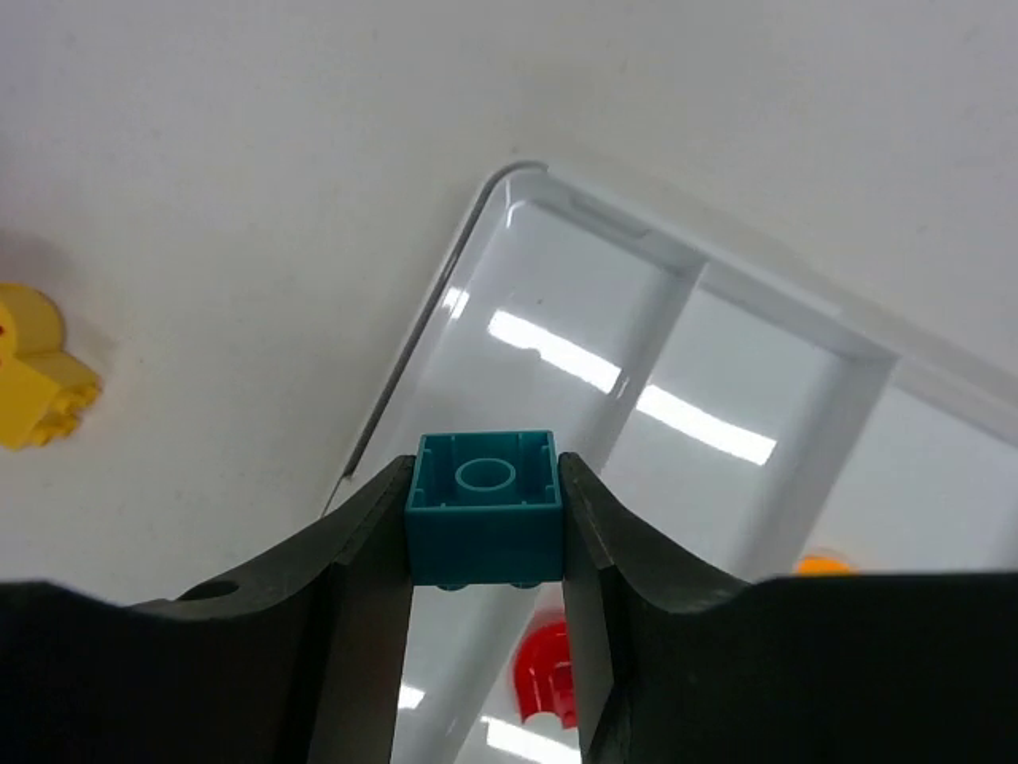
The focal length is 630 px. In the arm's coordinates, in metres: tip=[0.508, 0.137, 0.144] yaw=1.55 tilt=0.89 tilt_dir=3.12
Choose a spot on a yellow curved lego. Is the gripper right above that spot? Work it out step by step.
Yellow curved lego: pixel (48, 385)
Spot straight below the gripper: (490, 467)
Error right in the picture ≈ -0.172 m
Error up in the picture ≈ 0.022 m
Picture right, in the arm's axes = (cos(yaw), sin(yaw)) = (cos(1.55), sin(1.55)) = (0.021, 1.000)
Picture up, in the arm's axes = (-sin(yaw), cos(yaw)) = (-1.000, 0.021)
Move = error right × picture right + error up × picture up = -0.172 × (0.021, 1.000) + 0.022 × (-1.000, 0.021) = (-0.026, -0.172) m
Target = tip + move = (0.508, 0.137) + (-0.026, -0.172) = (0.482, -0.035) m
Distance to move = √((-0.026)² + (-0.172)²) = 0.174 m
Lined up (within 0.02 m)? 0.174 ≥ 0.02, so no
